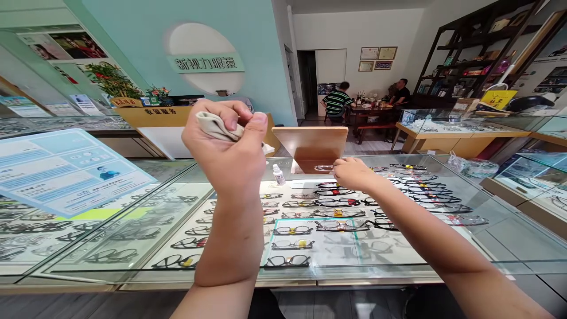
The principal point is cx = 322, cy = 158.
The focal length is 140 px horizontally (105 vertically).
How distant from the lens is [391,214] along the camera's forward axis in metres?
0.26

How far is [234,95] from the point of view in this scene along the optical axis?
252.5 centimetres

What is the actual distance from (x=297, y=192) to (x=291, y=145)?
217.7 cm

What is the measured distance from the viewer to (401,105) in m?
3.03

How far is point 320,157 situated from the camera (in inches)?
21.96

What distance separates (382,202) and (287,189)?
588mm

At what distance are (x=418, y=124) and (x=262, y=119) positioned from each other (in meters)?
2.02

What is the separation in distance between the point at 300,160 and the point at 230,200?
1.376 feet

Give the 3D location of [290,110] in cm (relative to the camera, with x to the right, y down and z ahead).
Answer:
(-61.7, -120.9, 269.2)

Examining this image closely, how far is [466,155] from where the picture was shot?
178.5 cm

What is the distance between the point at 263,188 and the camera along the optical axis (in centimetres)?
76.8

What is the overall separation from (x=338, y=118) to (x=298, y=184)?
2.46m

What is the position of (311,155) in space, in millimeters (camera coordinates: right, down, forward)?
(-46, -15, 561)

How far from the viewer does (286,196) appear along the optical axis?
707 millimetres

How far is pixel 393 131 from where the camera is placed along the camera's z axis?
2439 millimetres

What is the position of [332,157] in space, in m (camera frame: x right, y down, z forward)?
(0.040, -0.003, 0.559)

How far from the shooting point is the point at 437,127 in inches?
64.47
